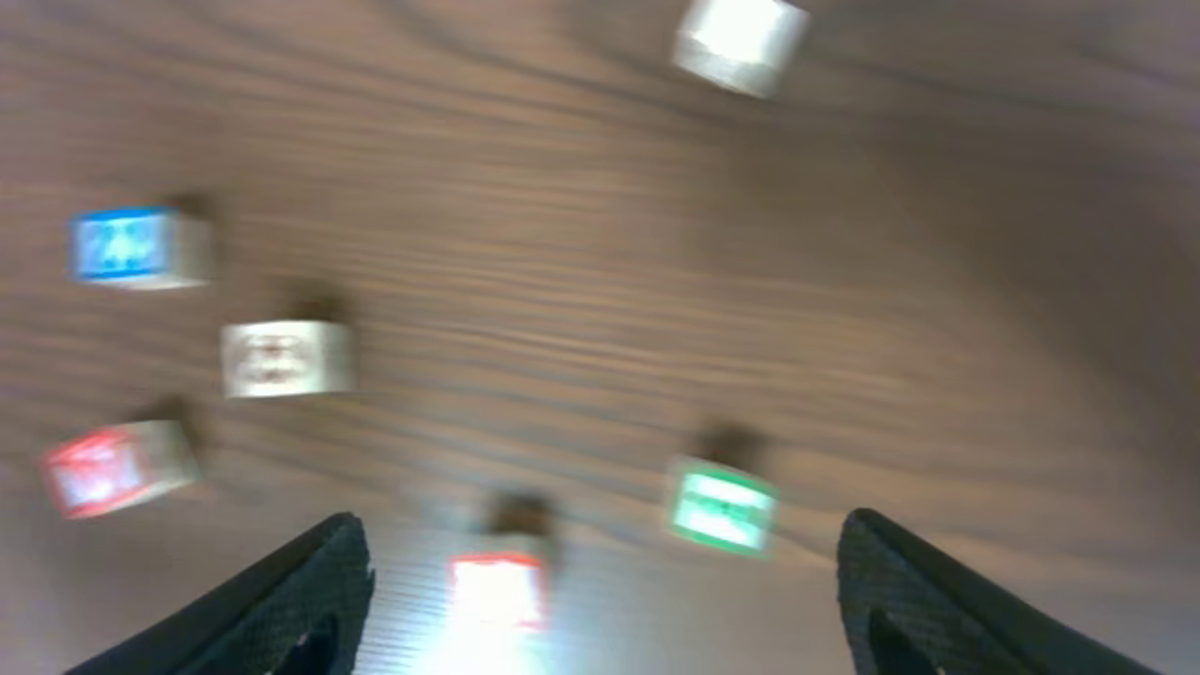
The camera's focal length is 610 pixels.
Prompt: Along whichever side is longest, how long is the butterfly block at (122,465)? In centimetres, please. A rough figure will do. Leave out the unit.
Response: 7

